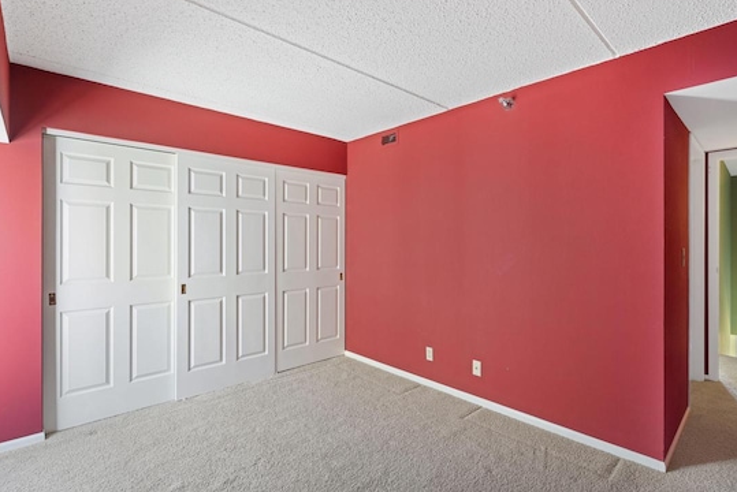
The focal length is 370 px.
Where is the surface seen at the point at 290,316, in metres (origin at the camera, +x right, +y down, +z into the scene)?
(-0.81, 0.74, 3.89)

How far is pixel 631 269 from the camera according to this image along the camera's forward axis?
221 centimetres

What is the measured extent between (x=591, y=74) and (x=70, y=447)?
4.18m

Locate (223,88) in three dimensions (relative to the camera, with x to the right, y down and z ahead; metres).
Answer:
(-1.12, -1.22, 2.84)

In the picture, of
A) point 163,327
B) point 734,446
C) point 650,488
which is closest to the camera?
point 650,488

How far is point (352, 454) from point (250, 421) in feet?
2.93

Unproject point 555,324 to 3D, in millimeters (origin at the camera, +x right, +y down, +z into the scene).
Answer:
(1316, 550, 2541)

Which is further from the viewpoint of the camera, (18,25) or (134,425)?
(134,425)

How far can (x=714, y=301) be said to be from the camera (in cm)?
330

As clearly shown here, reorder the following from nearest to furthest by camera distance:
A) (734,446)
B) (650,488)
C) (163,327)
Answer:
1. (650,488)
2. (734,446)
3. (163,327)

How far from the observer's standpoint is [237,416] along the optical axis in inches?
113

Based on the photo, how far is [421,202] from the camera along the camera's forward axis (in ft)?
11.4

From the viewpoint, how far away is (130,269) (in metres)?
2.96

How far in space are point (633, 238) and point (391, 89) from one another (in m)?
1.96

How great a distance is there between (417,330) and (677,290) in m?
2.02

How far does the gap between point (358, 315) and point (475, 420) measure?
1781 millimetres

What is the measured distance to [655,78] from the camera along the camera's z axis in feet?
6.81

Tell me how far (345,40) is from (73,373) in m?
2.97

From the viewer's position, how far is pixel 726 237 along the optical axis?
4656 mm

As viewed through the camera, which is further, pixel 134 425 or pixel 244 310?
pixel 244 310

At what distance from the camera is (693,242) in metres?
3.18

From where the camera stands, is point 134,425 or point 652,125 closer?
point 652,125

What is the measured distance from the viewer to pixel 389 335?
384 centimetres
